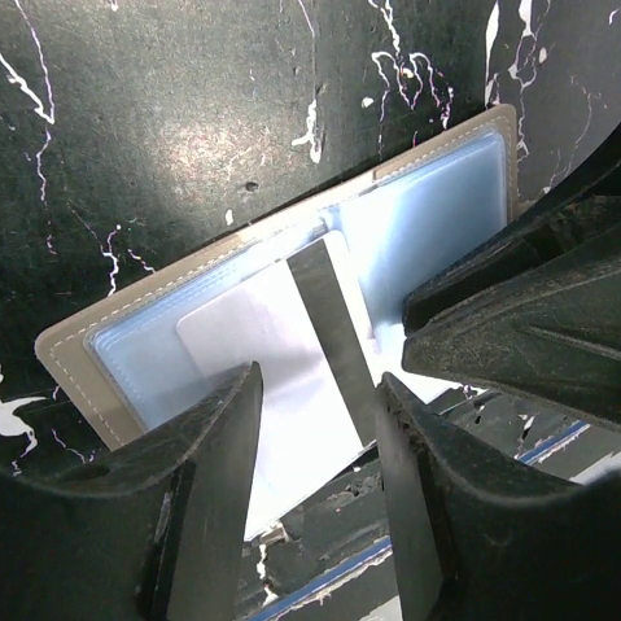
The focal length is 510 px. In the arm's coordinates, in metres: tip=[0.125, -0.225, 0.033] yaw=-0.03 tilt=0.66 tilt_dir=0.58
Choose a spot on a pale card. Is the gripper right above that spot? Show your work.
Pale card: at (258, 357)
Spot straight below the gripper: (296, 360)
Error right in the picture ~ -0.012 m
Error up in the picture ~ 0.005 m
Picture right, in the arm's axes = (cos(yaw), sin(yaw)) = (cos(-0.03), sin(-0.03)) = (1.000, -0.030)
Picture up, in the arm's axes = (-sin(yaw), cos(yaw)) = (0.030, 1.000)
Move = error right * picture right + error up * picture up = -0.012 * (1.000, -0.030) + 0.005 * (0.030, 1.000) = (-0.012, 0.005) m
New position = tip + move = (0.125, -0.225) + (-0.012, 0.005) = (0.113, -0.220) m
Distance to move = sqrt((-0.012)**2 + 0.005**2) = 0.013 m
Lined up (within 0.02 m)? 0.013 < 0.02, so yes
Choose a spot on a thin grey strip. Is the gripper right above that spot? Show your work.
Thin grey strip: at (333, 326)
Spot straight below the gripper: (296, 360)
Error right in the picture ~ 0.014 m
Error up in the picture ~ 0.008 m
Picture right, in the arm's axes = (cos(yaw), sin(yaw)) = (cos(-0.03), sin(-0.03)) = (1.000, -0.030)
Picture up, in the arm's axes = (-sin(yaw), cos(yaw)) = (0.030, 1.000)
Move = error right * picture right + error up * picture up = 0.014 * (1.000, -0.030) + 0.008 * (0.030, 1.000) = (0.014, 0.008) m
New position = tip + move = (0.125, -0.225) + (0.014, 0.008) = (0.139, -0.217) m
Distance to move = sqrt(0.014**2 + 0.008**2) = 0.016 m
Lined up (within 0.02 m)? 0.016 < 0.02, so yes
